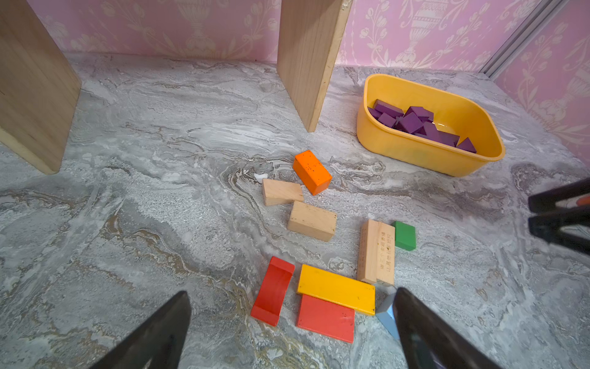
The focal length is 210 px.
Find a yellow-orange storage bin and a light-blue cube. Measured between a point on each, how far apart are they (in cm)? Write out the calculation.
Yellow-orange storage bin: pixel (462, 118), depth ≈ 43.1 cm
Light-blue cube: pixel (384, 313), depth ≈ 22.8 cm
Gap across the image ≈ 36.2 cm
Depth gap = 43.1 - 22.8 = 20.3 cm
Distance = √(gap across the image² + depth gap²) = √(36.2² + 20.3²) = 41.5 cm
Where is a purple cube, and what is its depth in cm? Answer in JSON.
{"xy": [382, 106], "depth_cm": 43.3}
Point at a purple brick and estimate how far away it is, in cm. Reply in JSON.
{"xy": [425, 114], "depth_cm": 39.6}
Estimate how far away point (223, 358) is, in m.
0.204
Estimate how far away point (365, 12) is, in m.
0.492
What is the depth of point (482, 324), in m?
0.256
